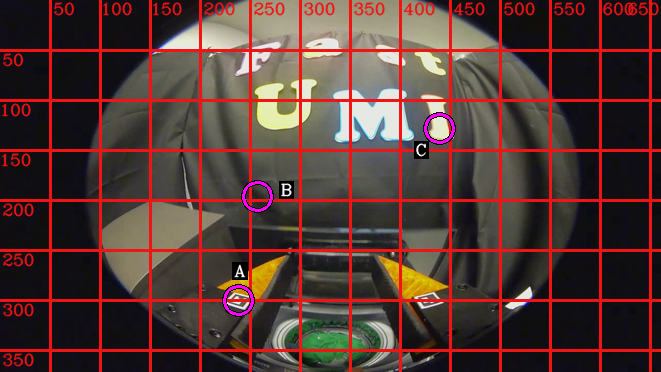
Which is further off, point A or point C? Of point A and point C, the more distant from the viewpoint is point C.
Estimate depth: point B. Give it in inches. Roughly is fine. The camera depth at point B is 32 inches.
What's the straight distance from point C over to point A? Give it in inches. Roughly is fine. Taking depth into account, point C and point A are 36 inches apart.
